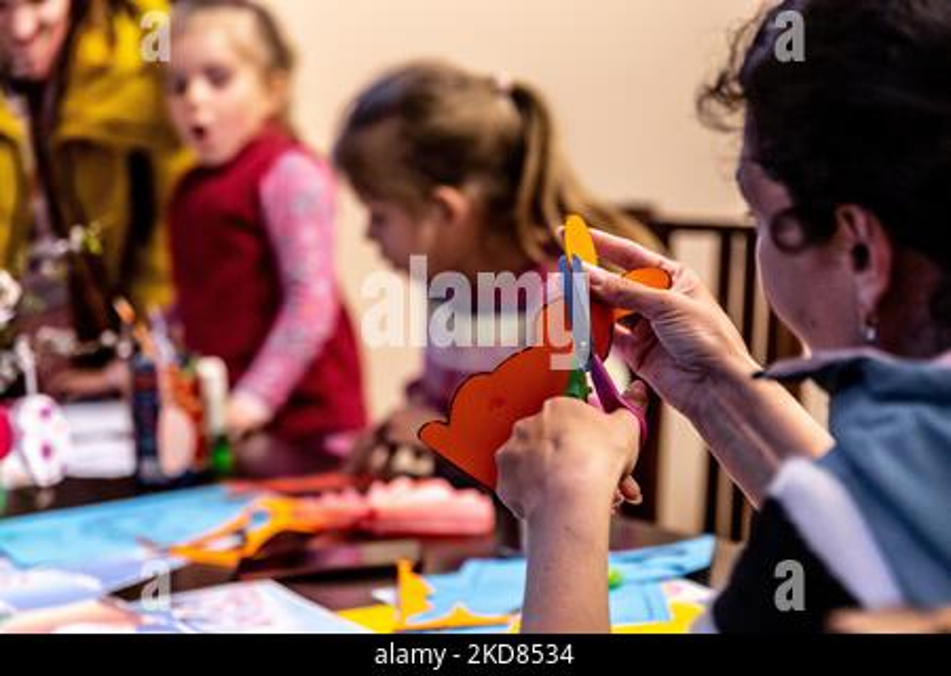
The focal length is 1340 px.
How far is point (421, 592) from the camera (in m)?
1.024
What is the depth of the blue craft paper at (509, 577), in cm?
109.0
